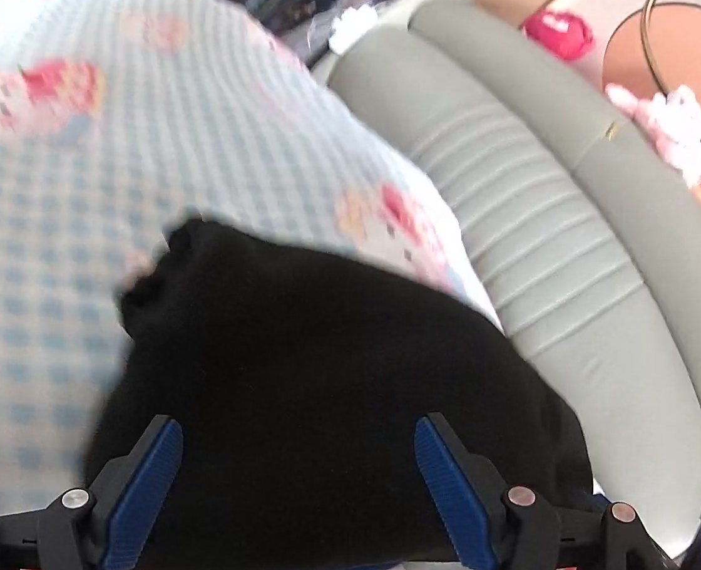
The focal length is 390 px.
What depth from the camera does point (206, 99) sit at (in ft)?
1.561

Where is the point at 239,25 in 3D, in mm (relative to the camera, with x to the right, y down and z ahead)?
(-200, -531, 622)

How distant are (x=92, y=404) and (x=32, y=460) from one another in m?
0.062

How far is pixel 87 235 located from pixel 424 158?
0.736 m

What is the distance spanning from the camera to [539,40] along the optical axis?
0.828 m

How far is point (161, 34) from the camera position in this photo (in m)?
0.486

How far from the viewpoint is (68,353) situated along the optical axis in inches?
8.50

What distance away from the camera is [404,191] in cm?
61.4

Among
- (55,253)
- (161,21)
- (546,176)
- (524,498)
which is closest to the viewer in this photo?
(524,498)

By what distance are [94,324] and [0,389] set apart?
9.1 cm

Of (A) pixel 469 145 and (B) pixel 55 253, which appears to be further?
(A) pixel 469 145

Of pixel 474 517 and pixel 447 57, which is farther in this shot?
pixel 447 57

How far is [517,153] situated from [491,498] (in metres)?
0.826

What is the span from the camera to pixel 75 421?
0.640ft

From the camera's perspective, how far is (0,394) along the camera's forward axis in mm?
164

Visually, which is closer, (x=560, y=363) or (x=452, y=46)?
(x=560, y=363)

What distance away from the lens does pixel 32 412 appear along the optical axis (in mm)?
176

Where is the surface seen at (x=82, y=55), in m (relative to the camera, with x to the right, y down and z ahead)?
(-0.346, -0.330, 0.358)

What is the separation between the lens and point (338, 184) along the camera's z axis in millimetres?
527

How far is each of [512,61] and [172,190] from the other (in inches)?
34.34

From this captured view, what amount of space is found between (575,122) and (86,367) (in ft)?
3.097

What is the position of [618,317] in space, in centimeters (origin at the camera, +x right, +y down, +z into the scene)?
(50.9, 4.6, 59.3)

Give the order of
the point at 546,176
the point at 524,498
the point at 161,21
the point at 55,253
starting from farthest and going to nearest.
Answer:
the point at 546,176
the point at 161,21
the point at 55,253
the point at 524,498
